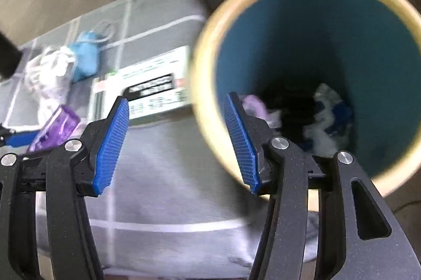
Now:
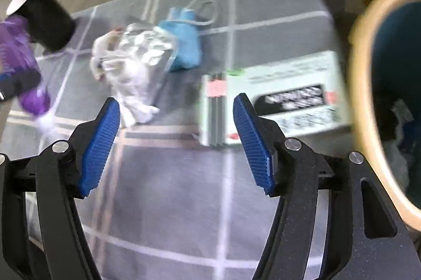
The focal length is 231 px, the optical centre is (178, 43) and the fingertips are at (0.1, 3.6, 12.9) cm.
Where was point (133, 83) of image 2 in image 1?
[48, 89]
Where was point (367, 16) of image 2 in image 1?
[219, 11]
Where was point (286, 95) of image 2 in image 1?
[144, 85]
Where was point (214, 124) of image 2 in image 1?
[96, 112]
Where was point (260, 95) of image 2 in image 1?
[126, 87]
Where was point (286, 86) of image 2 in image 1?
[145, 78]
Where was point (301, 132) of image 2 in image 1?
[153, 111]
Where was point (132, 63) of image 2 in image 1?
[45, 74]
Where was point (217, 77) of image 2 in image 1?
[102, 78]
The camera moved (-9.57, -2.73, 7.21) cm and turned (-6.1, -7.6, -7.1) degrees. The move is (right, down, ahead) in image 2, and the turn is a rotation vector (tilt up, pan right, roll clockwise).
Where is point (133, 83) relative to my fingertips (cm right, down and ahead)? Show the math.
Same point in image 1: (48, 89)
Lens distortion: too large to triangulate
Depth by eye ≈ 21.4 cm
Right of the camera = (x - centre x) · depth / focal length = (133 - 178) · 21.4 / 231 = -4.2 cm
Down from the camera = (y - centre y) · depth / focal length = (83 - 43) · 21.4 / 231 = 3.7 cm
From the fingertips = (right, down, depth) - fingertips = (-4.2, 3.7, 21.4) - (0.1, 3.6, 12.9) = (-4.3, 0.1, 8.5) cm
Between the fingers? no
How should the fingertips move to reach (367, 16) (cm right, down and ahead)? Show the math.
Same point in image 1: (219, 11)
Lens distortion: too large to triangulate
Depth by eye ≈ 16.2 cm
Right of the camera ≈ 17.9 cm
Down from the camera ≈ -2.6 cm
From the fingertips = (right, down, depth) - fingertips = (17.9, -2.6, 16.2) - (0.1, 3.6, 12.9) = (17.8, -6.2, 3.3) cm
Between the fingers? no
